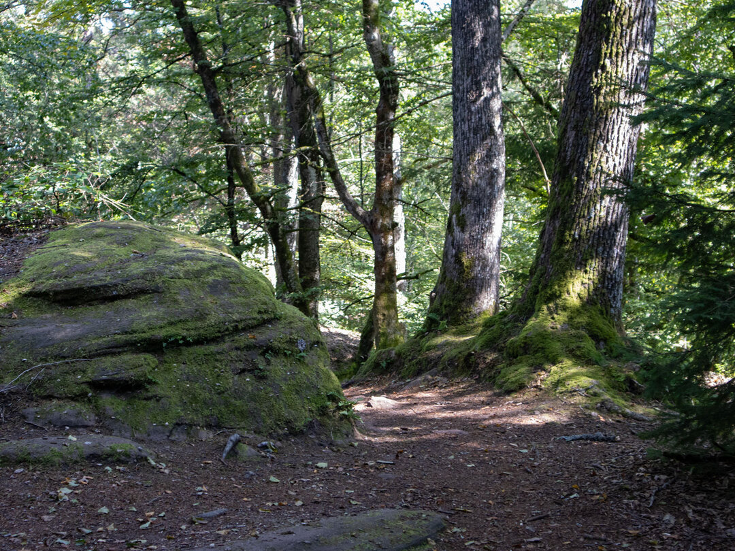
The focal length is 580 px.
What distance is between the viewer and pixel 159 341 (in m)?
5.07

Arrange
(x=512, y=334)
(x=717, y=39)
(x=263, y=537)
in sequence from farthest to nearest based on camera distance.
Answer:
(x=717, y=39), (x=512, y=334), (x=263, y=537)

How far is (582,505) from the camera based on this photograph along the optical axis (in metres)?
4.00

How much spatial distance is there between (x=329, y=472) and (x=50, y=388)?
231 cm

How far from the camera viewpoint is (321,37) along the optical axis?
44.5ft

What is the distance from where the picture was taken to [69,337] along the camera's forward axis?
4830 mm

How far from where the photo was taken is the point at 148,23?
10.5 metres

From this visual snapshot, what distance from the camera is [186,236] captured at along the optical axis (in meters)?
7.74

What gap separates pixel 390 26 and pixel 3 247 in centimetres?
841

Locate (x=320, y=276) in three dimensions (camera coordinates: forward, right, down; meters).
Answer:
(13.26, -1.10, 0.02)

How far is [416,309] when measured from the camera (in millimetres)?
16476

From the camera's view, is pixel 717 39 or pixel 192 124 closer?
pixel 192 124

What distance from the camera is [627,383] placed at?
21.7ft

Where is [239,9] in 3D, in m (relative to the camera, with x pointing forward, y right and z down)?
(10.37, -2.33, -4.84)

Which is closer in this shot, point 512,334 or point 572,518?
point 572,518

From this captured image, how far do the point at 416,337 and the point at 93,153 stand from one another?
11452 mm

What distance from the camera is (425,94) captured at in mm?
11906

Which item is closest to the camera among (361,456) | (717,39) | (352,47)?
(361,456)

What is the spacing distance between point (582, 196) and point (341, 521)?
16.2 feet

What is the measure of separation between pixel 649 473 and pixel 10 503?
165 inches

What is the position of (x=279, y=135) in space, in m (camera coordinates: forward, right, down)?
(12.83, -1.98, -3.15)

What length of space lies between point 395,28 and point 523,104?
345 centimetres

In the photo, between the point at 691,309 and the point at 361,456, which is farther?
the point at 361,456
